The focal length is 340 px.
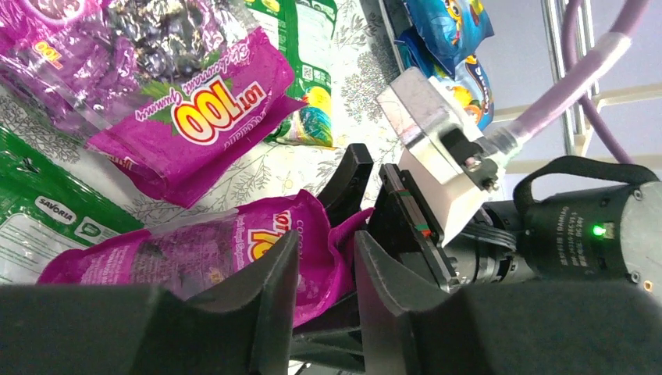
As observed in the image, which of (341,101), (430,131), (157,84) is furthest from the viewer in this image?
(341,101)

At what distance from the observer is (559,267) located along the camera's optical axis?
173 mm

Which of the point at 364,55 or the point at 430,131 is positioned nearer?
the point at 430,131

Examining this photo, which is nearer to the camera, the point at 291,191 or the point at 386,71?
the point at 291,191

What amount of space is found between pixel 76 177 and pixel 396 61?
38.8 centimetres

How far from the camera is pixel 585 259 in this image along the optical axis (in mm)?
157

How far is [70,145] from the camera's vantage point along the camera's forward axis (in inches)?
8.33

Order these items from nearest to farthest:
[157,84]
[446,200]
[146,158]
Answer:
[446,200], [146,158], [157,84]

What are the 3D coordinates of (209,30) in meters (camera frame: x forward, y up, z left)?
(0.216, 0.104, 0.080)

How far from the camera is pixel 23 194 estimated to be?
183mm

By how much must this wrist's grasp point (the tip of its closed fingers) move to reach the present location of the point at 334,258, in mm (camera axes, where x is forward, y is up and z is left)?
(4, -12, -3)

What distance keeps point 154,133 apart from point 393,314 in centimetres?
17.8

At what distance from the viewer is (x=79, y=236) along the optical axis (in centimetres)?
20.0

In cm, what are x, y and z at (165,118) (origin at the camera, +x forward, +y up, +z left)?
(19.3, 4.2, 9.7)

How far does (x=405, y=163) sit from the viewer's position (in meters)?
0.195

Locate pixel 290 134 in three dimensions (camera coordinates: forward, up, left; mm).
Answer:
(306, 51, 39)

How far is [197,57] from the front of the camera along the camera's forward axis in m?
0.213

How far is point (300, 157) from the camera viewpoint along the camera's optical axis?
0.340 metres

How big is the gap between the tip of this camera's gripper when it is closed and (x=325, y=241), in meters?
0.012

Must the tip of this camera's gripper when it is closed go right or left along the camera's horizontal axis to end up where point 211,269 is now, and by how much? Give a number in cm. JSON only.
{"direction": "left", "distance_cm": 5.2}

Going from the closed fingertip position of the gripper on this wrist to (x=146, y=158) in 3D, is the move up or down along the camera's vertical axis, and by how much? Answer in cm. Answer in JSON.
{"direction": "up", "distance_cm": 3.6}

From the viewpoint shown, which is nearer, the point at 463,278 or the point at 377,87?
the point at 463,278

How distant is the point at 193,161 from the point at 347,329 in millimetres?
127

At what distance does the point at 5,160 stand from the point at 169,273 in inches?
4.85

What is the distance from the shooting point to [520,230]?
0.200 m

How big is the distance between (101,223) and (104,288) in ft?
0.723

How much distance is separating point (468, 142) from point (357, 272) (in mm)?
65
